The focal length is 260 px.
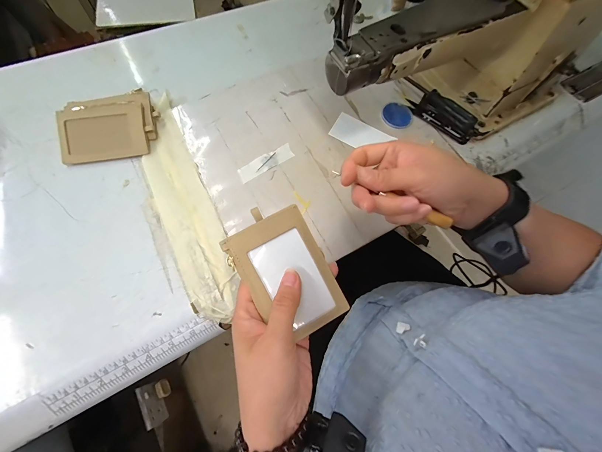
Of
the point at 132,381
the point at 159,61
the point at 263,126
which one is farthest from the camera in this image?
the point at 159,61

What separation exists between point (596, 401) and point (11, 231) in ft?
1.877

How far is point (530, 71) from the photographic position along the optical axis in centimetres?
36.3

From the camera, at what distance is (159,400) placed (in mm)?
584

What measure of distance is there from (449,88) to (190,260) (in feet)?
1.569

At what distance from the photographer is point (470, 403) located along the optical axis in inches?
7.47

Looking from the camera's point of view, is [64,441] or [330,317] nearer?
[330,317]

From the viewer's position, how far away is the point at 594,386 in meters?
0.165

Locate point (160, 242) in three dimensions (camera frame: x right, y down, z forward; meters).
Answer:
(-0.176, 0.020, 0.321)

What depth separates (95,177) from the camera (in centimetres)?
34.9

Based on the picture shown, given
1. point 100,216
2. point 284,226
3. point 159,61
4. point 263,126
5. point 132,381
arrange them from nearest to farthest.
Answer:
point 284,226
point 132,381
point 100,216
point 263,126
point 159,61

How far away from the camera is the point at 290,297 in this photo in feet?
0.680

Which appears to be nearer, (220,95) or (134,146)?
(134,146)

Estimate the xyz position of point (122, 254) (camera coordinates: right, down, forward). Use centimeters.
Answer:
(-21.7, 3.5, 31.4)

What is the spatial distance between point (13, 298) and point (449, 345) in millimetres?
455

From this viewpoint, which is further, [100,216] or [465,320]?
[100,216]

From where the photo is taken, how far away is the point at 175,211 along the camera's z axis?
337 millimetres

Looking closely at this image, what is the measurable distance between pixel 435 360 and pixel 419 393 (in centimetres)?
3.0

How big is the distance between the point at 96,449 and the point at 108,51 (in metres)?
0.710

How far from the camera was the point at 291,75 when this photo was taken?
42.4 cm

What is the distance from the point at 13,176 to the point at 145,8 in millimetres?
761

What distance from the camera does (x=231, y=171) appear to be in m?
0.360

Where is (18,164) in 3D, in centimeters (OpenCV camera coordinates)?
(-38.0, -8.2, 34.7)
